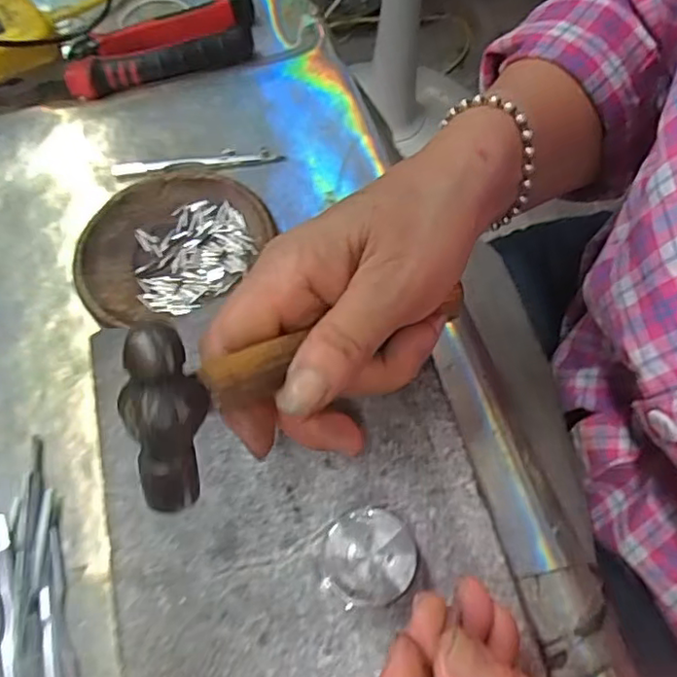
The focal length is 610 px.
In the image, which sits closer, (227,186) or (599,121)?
(599,121)

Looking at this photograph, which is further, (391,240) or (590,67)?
(590,67)

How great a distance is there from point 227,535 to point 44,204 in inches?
10.01

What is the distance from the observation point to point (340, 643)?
0.753 ft

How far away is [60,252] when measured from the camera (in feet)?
1.21

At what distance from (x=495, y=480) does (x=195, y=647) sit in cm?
16.5

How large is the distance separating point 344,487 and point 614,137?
21.8 cm

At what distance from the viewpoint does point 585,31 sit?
295mm

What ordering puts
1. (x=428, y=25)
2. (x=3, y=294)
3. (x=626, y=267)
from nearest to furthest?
(x=626, y=267) < (x=3, y=294) < (x=428, y=25)

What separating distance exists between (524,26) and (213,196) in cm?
19.5

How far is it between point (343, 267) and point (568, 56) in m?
0.17

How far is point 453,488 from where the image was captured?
25.7 cm

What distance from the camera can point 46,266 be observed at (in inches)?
14.30

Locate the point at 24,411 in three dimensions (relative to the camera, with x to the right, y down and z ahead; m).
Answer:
(-0.169, 0.039, 0.326)

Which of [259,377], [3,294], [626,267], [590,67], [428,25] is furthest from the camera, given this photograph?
[428,25]

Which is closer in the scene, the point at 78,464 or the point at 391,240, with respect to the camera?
the point at 391,240

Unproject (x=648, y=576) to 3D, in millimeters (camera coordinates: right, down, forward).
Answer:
(167, 128, 332)

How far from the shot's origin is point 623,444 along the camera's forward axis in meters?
0.34

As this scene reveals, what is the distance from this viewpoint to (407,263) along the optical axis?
21.0 centimetres

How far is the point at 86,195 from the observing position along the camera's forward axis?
0.38 m

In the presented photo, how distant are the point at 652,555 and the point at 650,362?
145 millimetres

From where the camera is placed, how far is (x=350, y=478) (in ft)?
0.84

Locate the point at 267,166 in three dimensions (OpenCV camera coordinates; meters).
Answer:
(-0.046, -0.111, 0.394)
